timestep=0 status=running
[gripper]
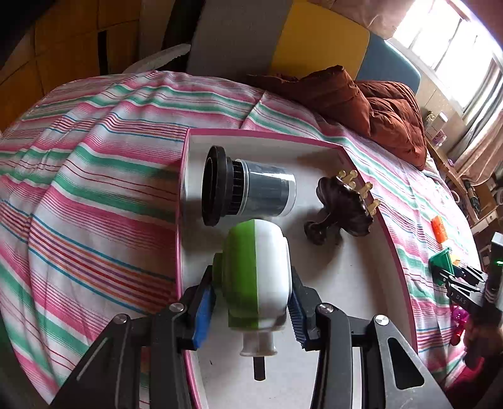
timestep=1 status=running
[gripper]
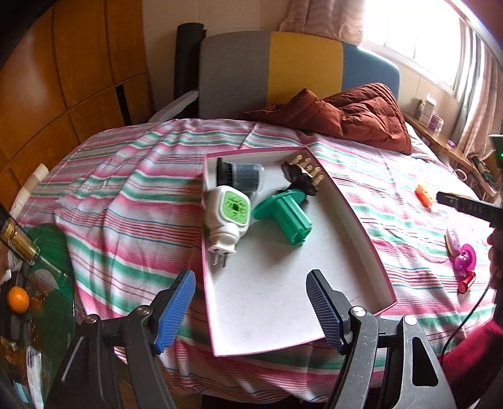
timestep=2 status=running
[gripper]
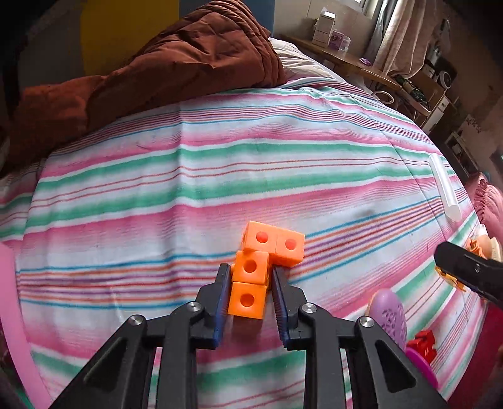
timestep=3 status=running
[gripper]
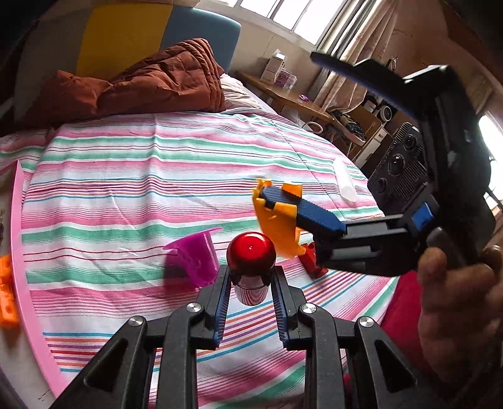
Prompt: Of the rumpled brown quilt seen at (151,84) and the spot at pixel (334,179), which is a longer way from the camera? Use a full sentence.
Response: Between the rumpled brown quilt seen at (151,84) and the spot at pixel (334,179), the more distant from the lens is the spot at pixel (334,179).

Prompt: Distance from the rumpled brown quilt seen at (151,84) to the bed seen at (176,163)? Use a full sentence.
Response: The rumpled brown quilt seen at (151,84) lies at a distance from the bed seen at (176,163) of about 206 millimeters.

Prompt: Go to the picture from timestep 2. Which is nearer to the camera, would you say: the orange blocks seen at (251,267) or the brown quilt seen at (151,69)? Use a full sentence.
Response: Of the orange blocks seen at (251,267) and the brown quilt seen at (151,69), the shallower in depth is the orange blocks.

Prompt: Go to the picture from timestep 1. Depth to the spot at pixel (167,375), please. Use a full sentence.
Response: The photo places the spot at pixel (167,375) at a depth of 134 millimeters.

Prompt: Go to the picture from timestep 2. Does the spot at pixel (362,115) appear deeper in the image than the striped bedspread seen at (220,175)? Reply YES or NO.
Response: YES

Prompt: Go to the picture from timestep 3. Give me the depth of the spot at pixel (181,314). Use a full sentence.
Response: The distance from the camera to the spot at pixel (181,314) is 71 millimeters.

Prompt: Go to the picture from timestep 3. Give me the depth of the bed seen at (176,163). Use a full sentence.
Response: In camera coordinates, the bed seen at (176,163) has a depth of 258 millimeters.

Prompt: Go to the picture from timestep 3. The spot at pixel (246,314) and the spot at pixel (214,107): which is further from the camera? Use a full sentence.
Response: From the camera's viewpoint, the farther of the spot at pixel (246,314) and the spot at pixel (214,107) is the spot at pixel (214,107).

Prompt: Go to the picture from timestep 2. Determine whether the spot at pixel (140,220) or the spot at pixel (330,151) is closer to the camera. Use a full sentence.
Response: For the spot at pixel (140,220) versus the spot at pixel (330,151), closer to the camera is the spot at pixel (140,220).

